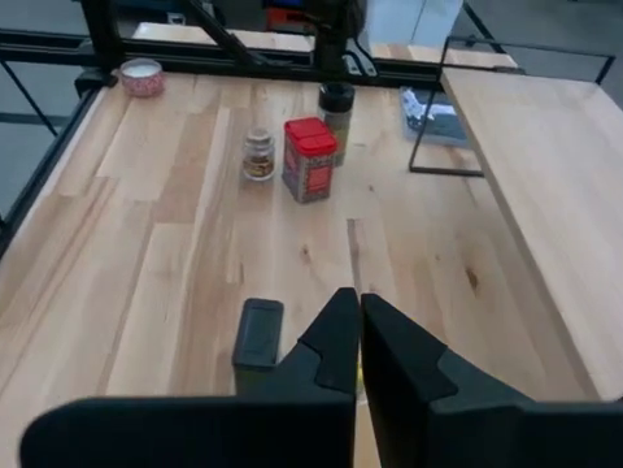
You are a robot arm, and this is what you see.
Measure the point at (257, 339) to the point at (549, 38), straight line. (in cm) 348.4 cm
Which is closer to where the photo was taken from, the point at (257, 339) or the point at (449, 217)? the point at (257, 339)
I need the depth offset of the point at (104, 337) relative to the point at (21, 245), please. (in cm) -6.1 cm
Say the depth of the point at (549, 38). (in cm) 294.7 cm
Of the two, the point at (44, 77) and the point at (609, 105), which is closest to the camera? the point at (609, 105)
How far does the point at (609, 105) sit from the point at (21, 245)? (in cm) 66.2 cm
